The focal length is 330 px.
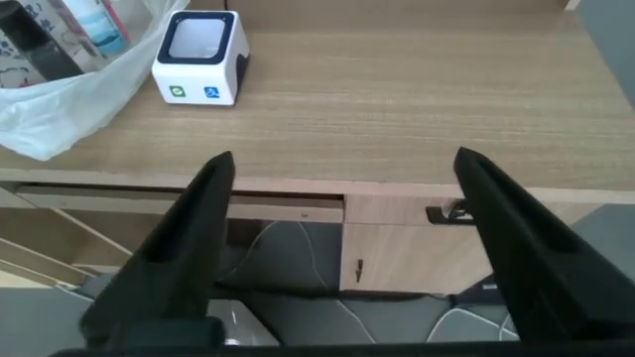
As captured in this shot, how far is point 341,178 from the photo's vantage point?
0.385 metres

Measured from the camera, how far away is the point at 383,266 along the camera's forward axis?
2.447ft

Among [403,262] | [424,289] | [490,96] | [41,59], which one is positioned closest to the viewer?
[41,59]

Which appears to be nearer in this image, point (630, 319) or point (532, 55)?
point (630, 319)

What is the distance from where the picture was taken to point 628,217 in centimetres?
121.9

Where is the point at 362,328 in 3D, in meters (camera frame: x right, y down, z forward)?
(0.140, 0.452, 0.965)

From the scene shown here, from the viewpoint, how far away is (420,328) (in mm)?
966

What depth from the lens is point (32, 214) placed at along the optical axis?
83.7 cm

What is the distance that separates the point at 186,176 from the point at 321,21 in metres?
0.361

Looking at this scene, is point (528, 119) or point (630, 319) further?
point (528, 119)

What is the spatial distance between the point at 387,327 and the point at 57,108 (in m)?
0.952

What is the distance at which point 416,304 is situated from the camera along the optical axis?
100.5cm

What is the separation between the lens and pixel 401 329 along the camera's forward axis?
37.95 inches

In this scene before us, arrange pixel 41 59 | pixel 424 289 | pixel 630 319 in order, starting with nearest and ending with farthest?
1. pixel 630 319
2. pixel 41 59
3. pixel 424 289

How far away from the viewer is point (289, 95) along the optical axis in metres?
0.459

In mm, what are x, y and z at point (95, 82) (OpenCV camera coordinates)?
(-250, -108, 364)

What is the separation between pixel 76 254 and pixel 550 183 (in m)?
1.161

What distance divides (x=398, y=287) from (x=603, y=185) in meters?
0.606

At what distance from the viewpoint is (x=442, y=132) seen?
1.393ft

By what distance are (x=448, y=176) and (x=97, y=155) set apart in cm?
43.7

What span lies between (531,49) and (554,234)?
56.5 centimetres

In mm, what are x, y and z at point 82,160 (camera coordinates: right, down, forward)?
(-291, -22, 401)
